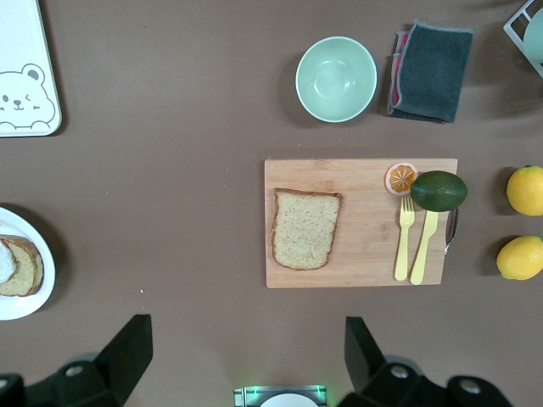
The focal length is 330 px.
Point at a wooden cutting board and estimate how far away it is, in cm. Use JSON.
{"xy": [362, 256], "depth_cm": 59.7}
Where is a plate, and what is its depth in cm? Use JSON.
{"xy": [13, 307], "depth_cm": 60.4}
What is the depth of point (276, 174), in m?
0.556
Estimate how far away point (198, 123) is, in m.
0.545
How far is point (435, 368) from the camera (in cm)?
67.9
